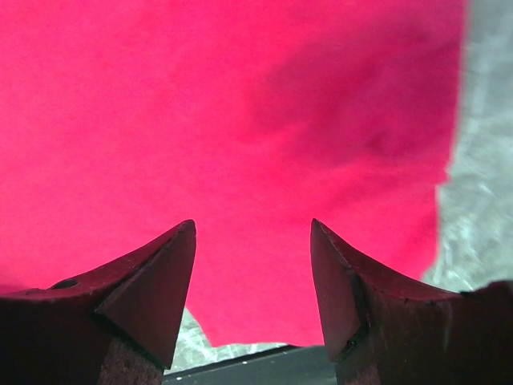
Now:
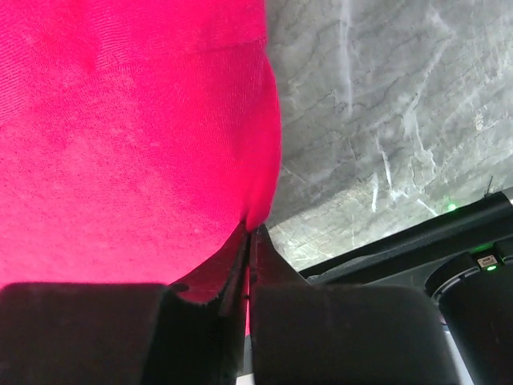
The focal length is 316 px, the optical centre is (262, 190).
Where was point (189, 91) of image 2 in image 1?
[356, 198]
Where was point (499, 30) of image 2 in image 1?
out of view
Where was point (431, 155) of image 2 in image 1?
[475, 253]
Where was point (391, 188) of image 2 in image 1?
[449, 270]
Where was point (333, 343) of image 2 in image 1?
on the gripper
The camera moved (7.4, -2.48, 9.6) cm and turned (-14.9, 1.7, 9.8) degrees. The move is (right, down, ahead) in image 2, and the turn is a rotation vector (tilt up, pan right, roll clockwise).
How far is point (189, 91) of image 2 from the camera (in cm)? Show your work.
Same point in image 1: (356, 198)
Lens distortion: small
With the camera's turn undone = (356, 198) rotated by (14.9, -1.7, -9.8) degrees = (342, 99)
Disparity in x = 342 - 189 = 153 px
Pixels from centre = 342 - 262 = 80 px
Depth = (focal length * move right - pixels from centre * move ahead) / disparity = (316 * 7.4 - 80 * 9.6) / 153 = (2338.4 - 768) / 153 = 1570.4 / 153 = 10.3 cm
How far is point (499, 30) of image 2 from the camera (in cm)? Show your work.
Same point in image 1: out of view, so can't triangulate
Depth by eye ~ 9.2 cm
